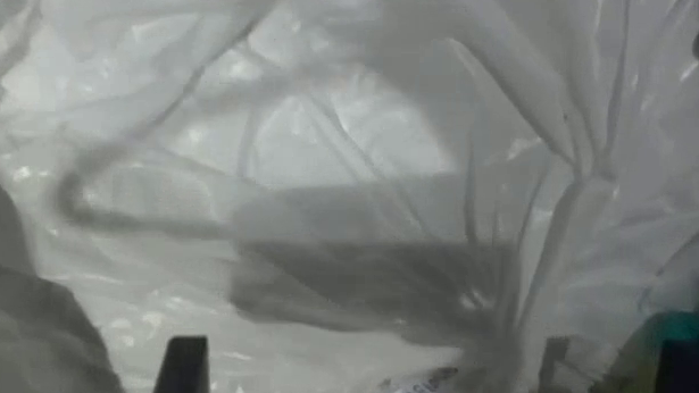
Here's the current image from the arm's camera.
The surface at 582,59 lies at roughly 8.0 in from the camera.
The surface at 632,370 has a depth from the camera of 8.5 in.
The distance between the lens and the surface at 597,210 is 8.4 in.
